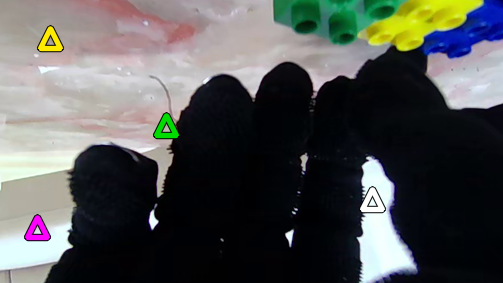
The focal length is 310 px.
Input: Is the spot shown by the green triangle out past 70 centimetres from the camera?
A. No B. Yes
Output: A
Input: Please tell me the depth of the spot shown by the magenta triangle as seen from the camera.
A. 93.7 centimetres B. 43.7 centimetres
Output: B
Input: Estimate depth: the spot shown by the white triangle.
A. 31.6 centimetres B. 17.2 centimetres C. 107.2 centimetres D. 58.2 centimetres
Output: D
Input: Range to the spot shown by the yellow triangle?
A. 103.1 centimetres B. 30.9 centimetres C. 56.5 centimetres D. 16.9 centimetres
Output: D
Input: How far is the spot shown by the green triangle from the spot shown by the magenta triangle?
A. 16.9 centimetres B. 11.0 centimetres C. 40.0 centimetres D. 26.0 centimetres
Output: D
